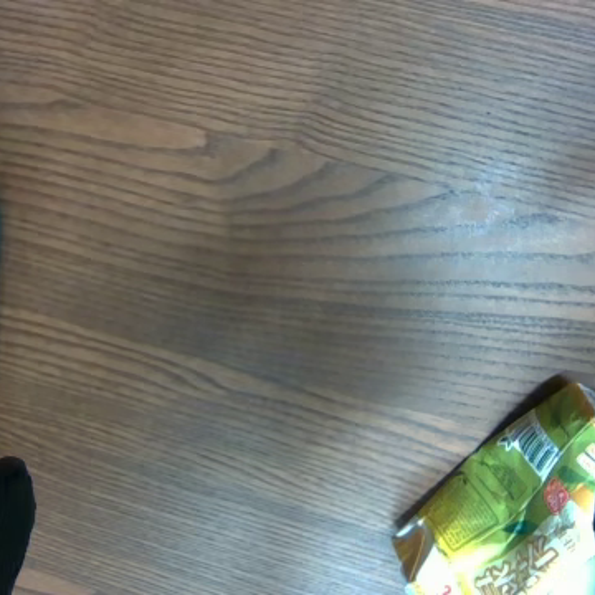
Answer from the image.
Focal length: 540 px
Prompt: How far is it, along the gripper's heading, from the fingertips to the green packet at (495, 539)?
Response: 4.3 inches

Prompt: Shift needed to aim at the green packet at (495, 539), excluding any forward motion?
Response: 3.6 inches to the right / 5.7 inches down

